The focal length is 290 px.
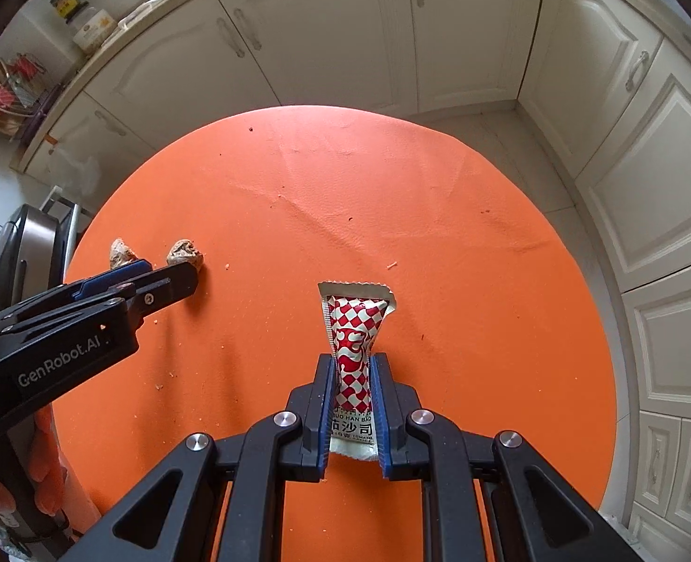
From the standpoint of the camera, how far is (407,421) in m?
0.071

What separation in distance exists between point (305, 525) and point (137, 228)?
0.266 meters

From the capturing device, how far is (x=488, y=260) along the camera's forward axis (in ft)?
0.450

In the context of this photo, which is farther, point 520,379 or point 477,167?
point 477,167

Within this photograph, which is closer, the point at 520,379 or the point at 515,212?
the point at 520,379

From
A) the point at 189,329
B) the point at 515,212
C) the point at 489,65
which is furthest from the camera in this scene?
the point at 489,65

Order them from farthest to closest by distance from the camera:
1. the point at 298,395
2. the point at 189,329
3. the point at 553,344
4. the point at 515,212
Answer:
the point at 189,329 > the point at 515,212 > the point at 553,344 > the point at 298,395

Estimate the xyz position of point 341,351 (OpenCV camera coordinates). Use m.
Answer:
(-0.001, 0.027, 0.108)

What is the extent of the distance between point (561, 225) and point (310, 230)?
1008mm

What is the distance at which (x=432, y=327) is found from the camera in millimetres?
136

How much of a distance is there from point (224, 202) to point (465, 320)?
17.2cm

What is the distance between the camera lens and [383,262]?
15.0 centimetres

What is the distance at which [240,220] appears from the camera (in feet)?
0.587

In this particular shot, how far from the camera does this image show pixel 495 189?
0.145 meters

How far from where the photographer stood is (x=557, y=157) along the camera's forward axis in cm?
81.1

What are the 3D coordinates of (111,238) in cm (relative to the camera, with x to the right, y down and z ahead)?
(-23.7, -4.4, 21.9)

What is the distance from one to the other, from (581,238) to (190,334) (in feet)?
3.679

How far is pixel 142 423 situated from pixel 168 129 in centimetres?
96.3

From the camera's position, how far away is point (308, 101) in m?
0.820

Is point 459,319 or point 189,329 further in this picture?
point 189,329

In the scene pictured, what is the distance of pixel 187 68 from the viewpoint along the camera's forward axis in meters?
0.554

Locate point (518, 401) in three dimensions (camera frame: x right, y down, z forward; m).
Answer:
(0.086, 0.059, 0.116)

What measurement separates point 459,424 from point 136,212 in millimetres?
303
